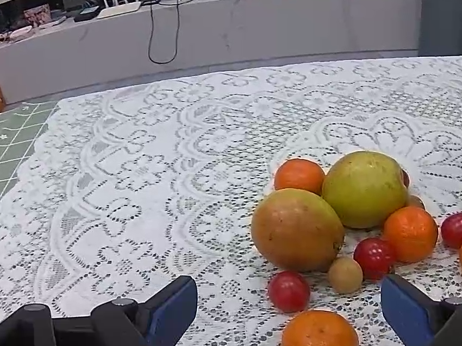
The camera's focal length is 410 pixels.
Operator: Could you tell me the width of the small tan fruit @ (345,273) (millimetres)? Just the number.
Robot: 25
